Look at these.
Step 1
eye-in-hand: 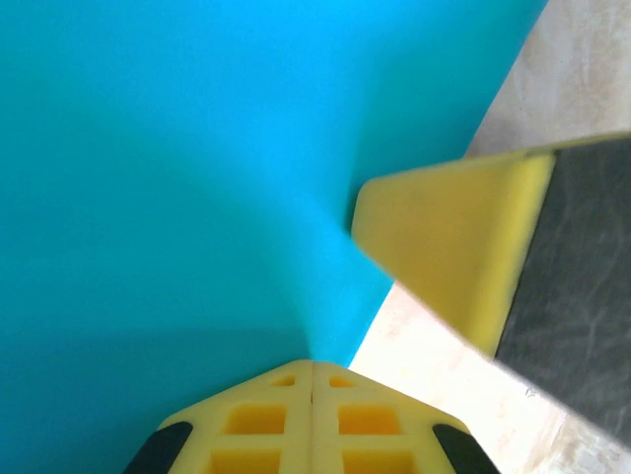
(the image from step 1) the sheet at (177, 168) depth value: 68 mm.
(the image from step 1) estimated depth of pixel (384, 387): 77 mm.
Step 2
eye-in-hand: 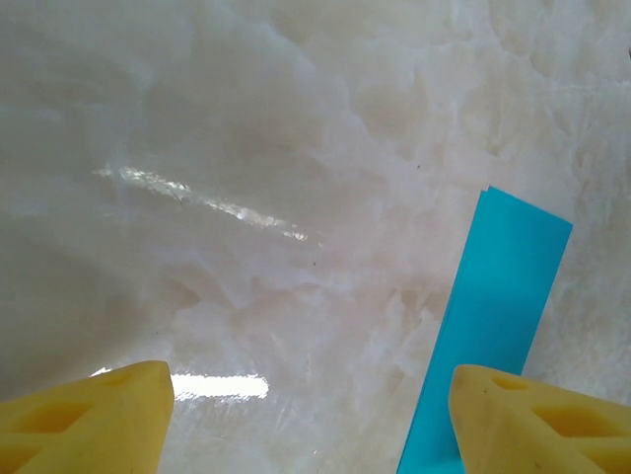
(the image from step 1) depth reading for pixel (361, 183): 96 mm.
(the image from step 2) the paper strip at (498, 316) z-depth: 210 mm.
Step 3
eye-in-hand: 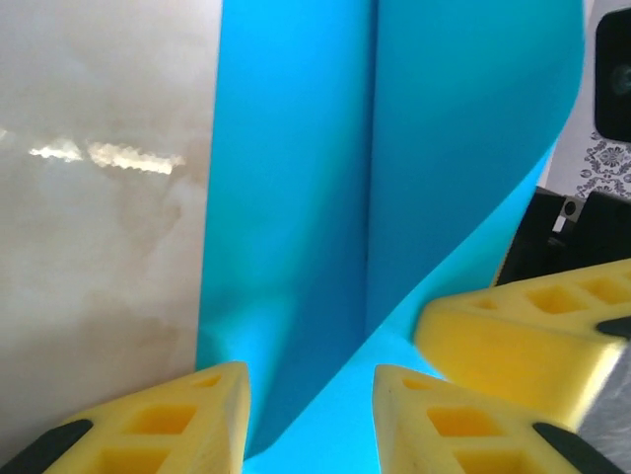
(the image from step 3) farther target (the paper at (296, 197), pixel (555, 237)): Pixel (555, 237).
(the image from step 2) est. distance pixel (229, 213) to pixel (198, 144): 21 mm.
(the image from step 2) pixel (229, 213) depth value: 111 mm.
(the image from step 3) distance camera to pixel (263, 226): 98 mm.
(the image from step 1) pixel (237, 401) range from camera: 71 mm.
